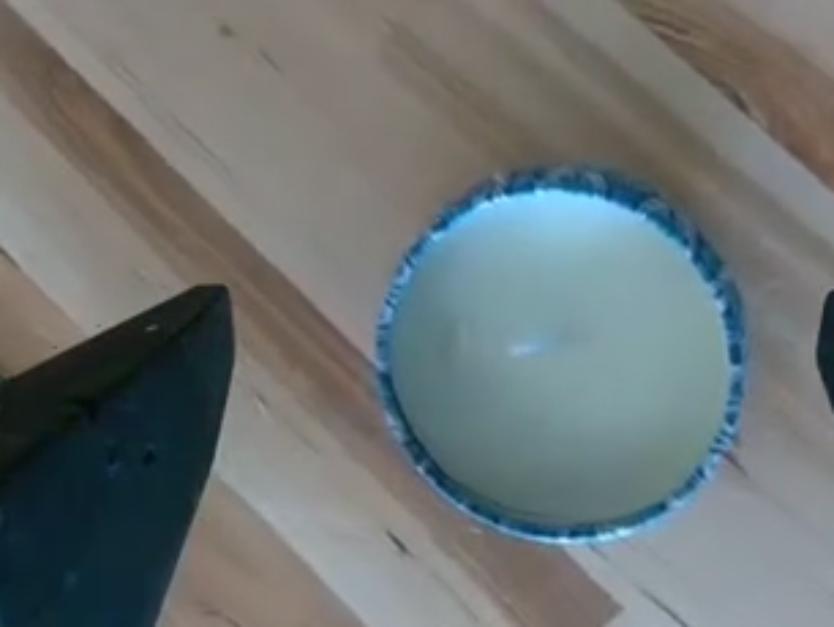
The gripper's maximum opening is 3 centimeters. Is the patterned cup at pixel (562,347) narrow enough to go between the fingers? -> No
Is it left or right that the patterned cup needs to move in order to be horizontally centred in the image? -> Left
